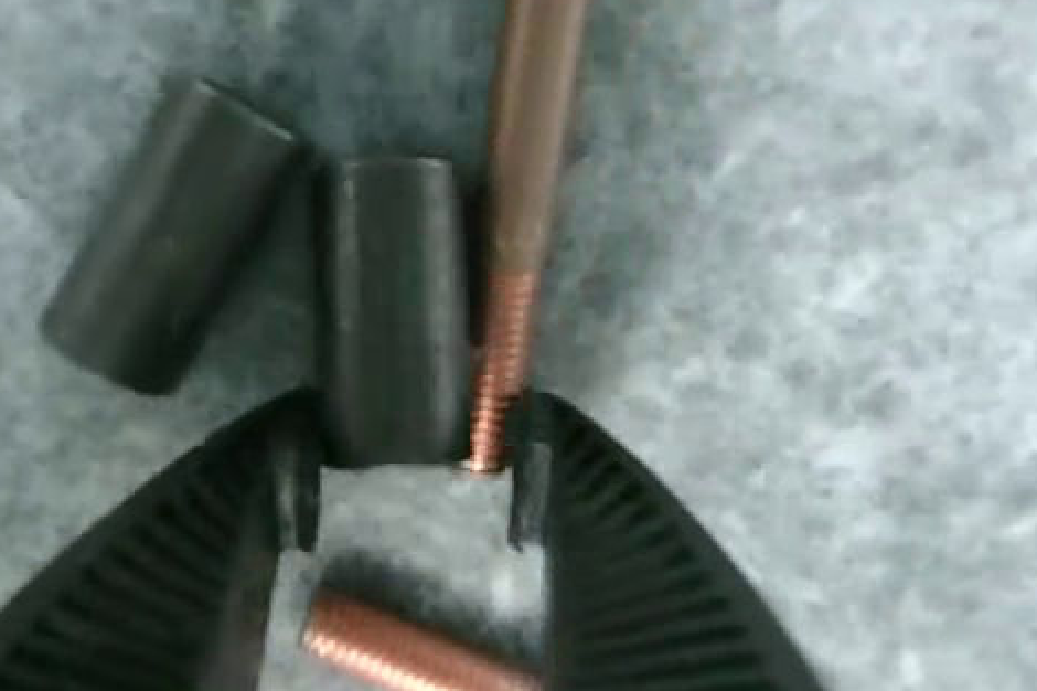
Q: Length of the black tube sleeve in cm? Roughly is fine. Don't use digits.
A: Three centimetres
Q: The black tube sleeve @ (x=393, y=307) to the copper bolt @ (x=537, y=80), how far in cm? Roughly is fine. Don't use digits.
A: Three centimetres
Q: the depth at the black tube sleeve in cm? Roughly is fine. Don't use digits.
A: Eleven centimetres
